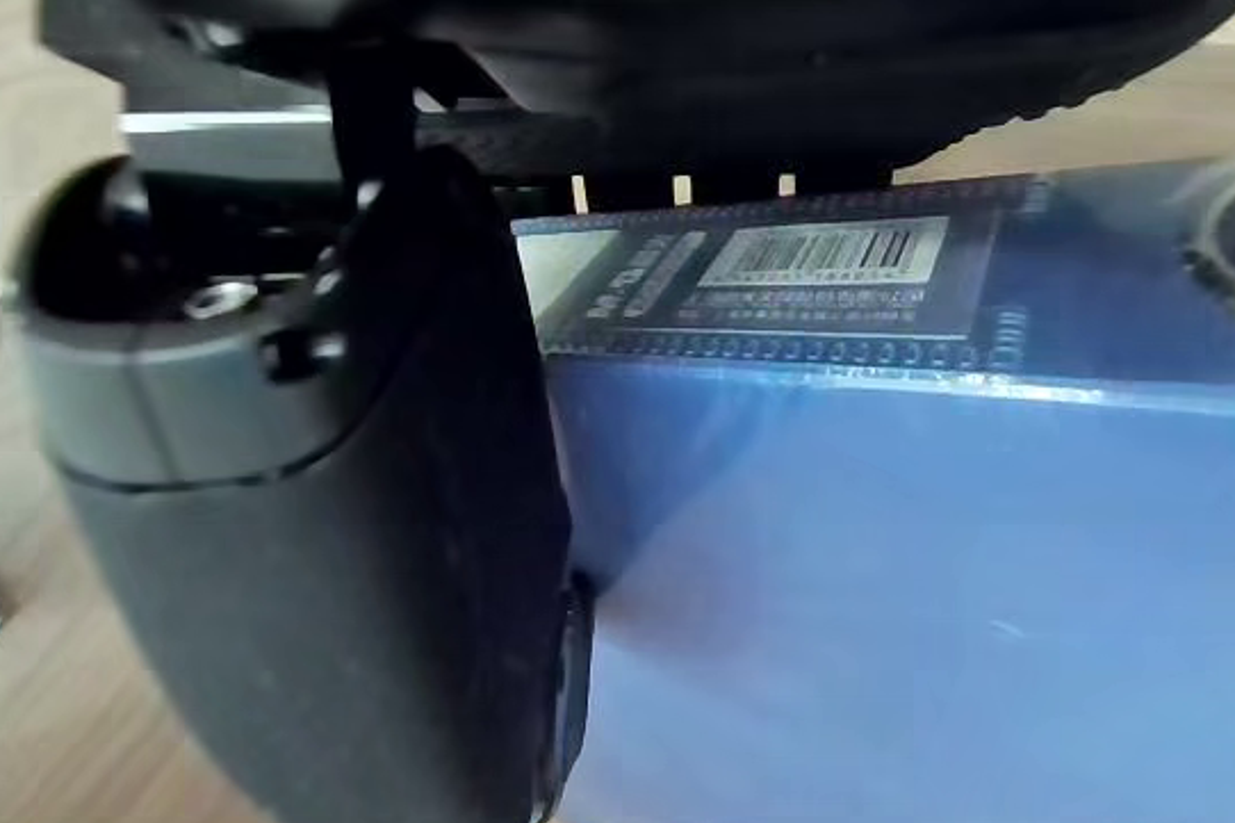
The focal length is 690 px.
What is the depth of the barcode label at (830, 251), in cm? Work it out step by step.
Physical span ≈ 2.6 cm
Edges: (720, 254), (939, 250)
Span in the image = √((939 - 720)² + (254 - 250)²) = 219 px
Depth = focal length × physical span / span in the image = 690 × 2.6 / 219 = 8.2 cm
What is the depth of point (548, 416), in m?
0.080
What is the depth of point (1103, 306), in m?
0.066
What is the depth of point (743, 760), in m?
0.118
